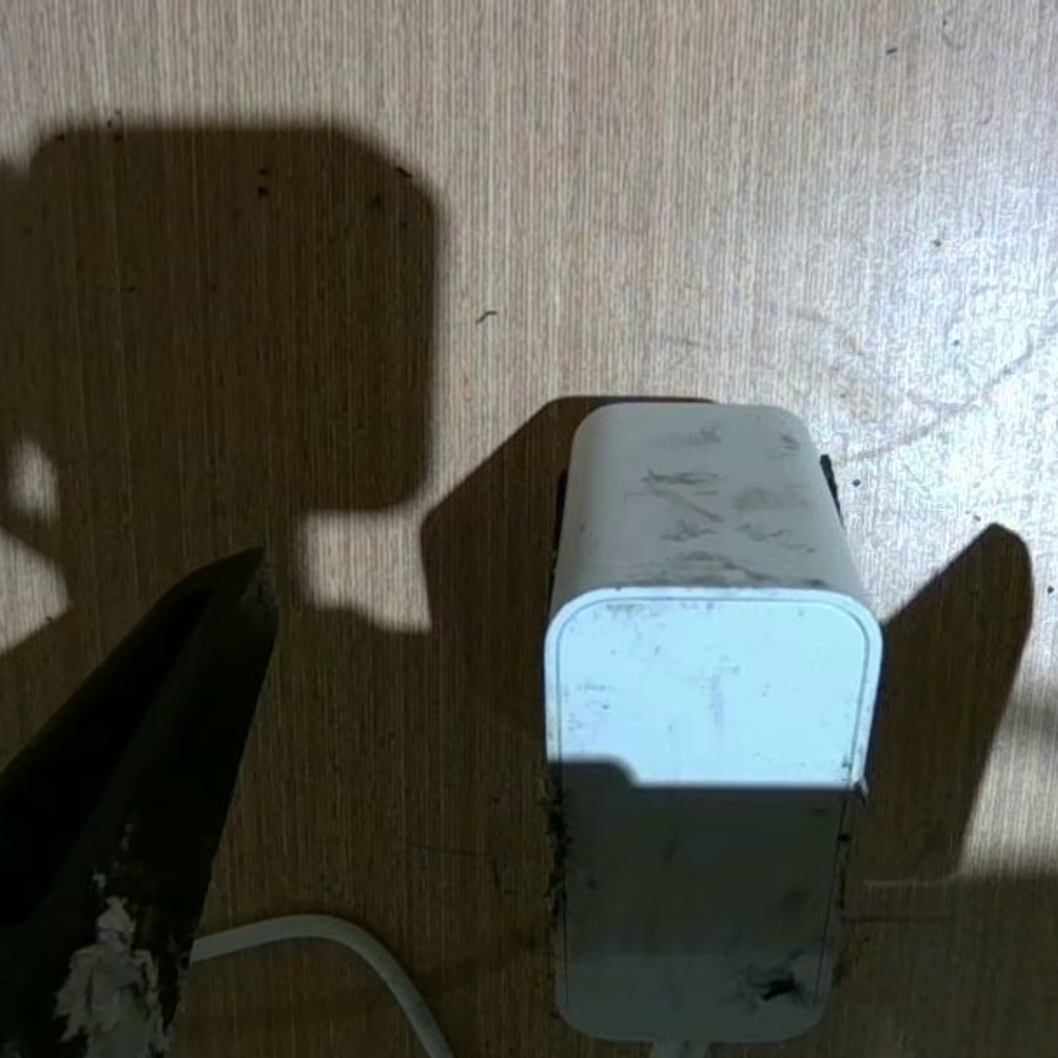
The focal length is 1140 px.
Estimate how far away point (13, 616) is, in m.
0.148
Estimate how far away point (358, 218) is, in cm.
13.5
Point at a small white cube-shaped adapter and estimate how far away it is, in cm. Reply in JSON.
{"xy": [705, 734], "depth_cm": 9.5}
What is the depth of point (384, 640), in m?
0.149
